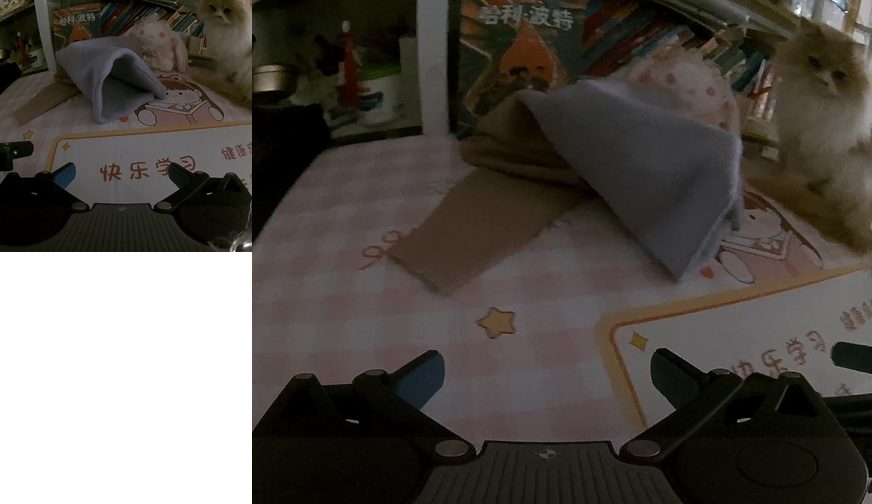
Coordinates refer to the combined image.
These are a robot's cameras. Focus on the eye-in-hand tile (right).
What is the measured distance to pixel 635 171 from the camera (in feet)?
0.811

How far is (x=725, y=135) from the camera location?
223mm

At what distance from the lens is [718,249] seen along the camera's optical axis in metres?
0.311

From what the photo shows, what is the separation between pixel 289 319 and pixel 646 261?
302mm

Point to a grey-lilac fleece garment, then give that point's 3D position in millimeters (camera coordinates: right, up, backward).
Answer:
[639,169], at (61, 65, -244)

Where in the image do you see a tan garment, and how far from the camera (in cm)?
(477, 216), 28.7 cm

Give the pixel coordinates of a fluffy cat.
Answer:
[828,116]

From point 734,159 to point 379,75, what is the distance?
50.6cm

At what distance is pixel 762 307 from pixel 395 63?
0.616 m

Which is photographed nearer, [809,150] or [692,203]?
[692,203]

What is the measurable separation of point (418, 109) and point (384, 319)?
1.328 feet

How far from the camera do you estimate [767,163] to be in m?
0.530

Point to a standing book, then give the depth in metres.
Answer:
[521,37], 0.360 metres

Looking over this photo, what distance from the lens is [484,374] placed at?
7.20 inches

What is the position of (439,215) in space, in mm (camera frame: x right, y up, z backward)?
(-111, 34, -283)

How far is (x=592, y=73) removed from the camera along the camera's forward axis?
1.664 ft

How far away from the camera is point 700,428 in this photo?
0.062m

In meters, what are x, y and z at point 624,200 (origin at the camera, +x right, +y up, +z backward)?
(0.053, 0.043, -0.268)

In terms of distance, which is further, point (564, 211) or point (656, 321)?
point (564, 211)

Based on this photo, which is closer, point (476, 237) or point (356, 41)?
point (476, 237)

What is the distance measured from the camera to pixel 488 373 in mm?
184
